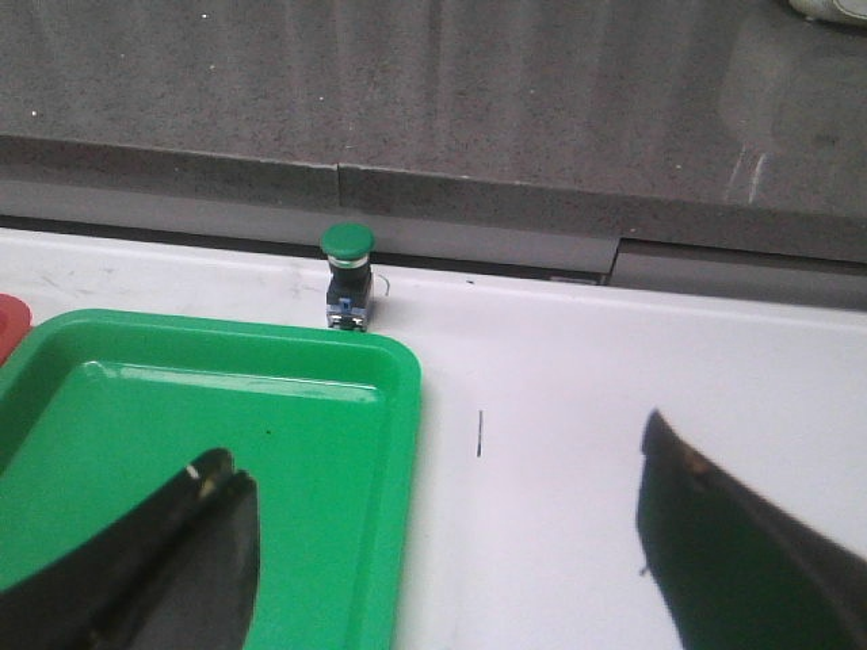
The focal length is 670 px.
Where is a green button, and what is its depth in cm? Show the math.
Pixel: (344, 240)
Endpoints: (321, 241), (373, 241)
Size in pixels = 373 − 321 = 52 px
Actual size ≈ 3.6 cm
Depth = focal length × actual size ÷ size in pixels = 670 × 3.6 ÷ 52 = 46.4 cm
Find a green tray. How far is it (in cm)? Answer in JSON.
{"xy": [115, 398], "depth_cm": 44.4}
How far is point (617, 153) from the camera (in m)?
0.541
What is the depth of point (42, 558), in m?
0.361
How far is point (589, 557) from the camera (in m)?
0.380
